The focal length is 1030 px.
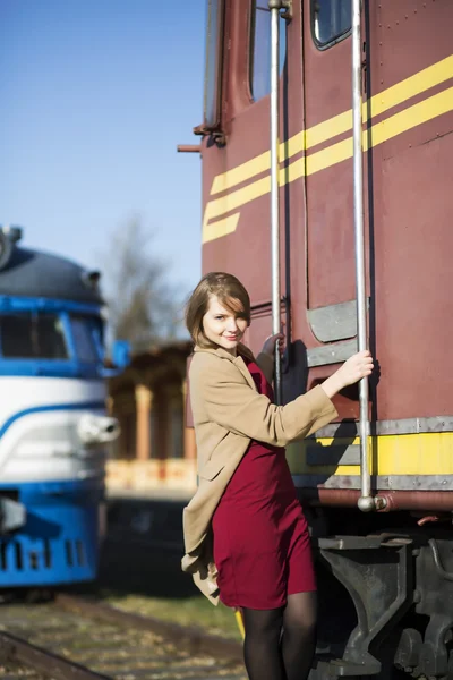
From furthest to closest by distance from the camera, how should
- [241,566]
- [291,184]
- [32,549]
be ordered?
[32,549] > [291,184] > [241,566]

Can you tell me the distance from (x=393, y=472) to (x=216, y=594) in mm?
748

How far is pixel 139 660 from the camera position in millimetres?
6633

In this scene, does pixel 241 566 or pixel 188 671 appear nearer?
pixel 241 566

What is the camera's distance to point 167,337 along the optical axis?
147ft

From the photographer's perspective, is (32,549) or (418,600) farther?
(32,549)

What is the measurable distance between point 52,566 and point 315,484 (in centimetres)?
536

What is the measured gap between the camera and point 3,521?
8320mm

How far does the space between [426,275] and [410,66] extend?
706 millimetres

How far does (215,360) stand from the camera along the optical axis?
340 centimetres

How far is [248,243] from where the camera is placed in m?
4.20

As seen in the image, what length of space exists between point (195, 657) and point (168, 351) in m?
17.2

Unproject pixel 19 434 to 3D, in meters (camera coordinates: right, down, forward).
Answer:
(-1.69, 0.77, 8.43)

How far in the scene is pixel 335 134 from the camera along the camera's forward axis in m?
3.71

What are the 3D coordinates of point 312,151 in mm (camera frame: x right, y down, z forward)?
(318, -700, 3840)

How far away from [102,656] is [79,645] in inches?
16.7

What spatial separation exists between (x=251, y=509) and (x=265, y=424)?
273 mm

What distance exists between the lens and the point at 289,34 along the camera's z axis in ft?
13.1

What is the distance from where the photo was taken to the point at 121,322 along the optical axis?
151ft

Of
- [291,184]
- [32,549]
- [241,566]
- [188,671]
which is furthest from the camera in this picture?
[32,549]

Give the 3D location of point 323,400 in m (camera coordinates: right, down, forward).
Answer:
(0.30, 0.19, 3.24)

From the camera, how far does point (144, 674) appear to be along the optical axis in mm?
6156

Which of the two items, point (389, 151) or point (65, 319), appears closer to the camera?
point (389, 151)
